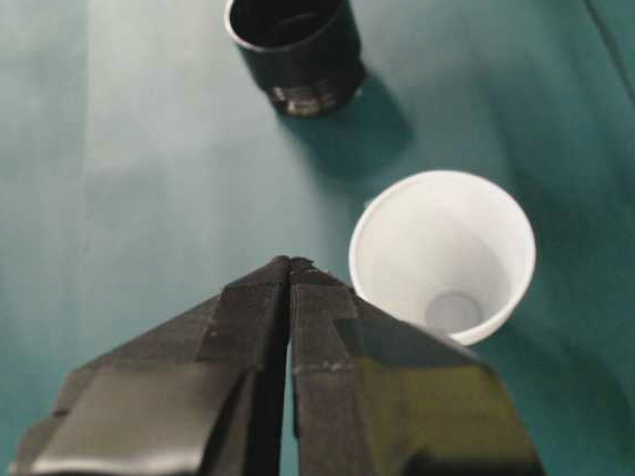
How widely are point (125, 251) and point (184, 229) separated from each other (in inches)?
1.57

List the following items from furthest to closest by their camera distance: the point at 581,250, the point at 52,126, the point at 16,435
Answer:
the point at 52,126 → the point at 16,435 → the point at 581,250

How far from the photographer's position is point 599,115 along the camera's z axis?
0.386 metres

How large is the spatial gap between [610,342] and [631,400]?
2.9 centimetres

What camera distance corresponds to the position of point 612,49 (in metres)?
0.404

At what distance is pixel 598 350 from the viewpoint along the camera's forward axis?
326mm

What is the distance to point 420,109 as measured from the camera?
1.380 ft

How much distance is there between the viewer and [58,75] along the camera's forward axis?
525 millimetres

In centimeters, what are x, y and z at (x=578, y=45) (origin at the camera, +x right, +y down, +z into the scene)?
(15.2, -11.3, 41.2)

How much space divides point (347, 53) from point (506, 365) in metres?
0.193

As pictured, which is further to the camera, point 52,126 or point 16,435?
point 52,126

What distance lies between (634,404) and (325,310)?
0.887 ft

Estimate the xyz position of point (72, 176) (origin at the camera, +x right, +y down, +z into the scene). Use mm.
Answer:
(-163, -41, 471)

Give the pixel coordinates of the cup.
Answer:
[444, 252]

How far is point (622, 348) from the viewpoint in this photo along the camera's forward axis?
0.324 meters

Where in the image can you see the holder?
(294, 40)

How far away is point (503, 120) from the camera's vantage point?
0.401 meters

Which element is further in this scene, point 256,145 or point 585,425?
point 256,145

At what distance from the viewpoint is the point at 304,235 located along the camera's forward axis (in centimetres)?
40.0
